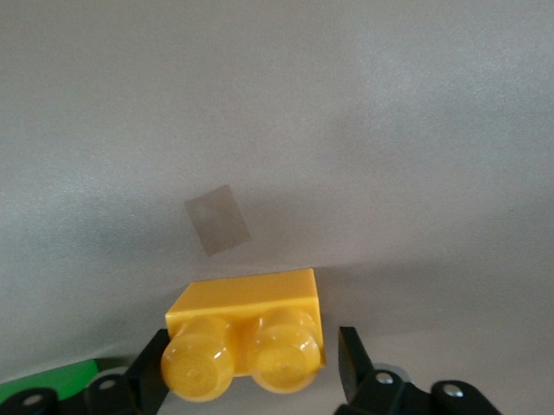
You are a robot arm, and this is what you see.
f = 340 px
closer to viewer the yellow block at pixel 246,313 vs the green brick at pixel 48,379 = The yellow block.
camera depth of the surface at 321,96 = 0.16 m.
depth of the surface at 379,374 = 0.11 m.
direct distance the surface at 440,77–the yellow block at pixel 246,313 = 0.14 m.
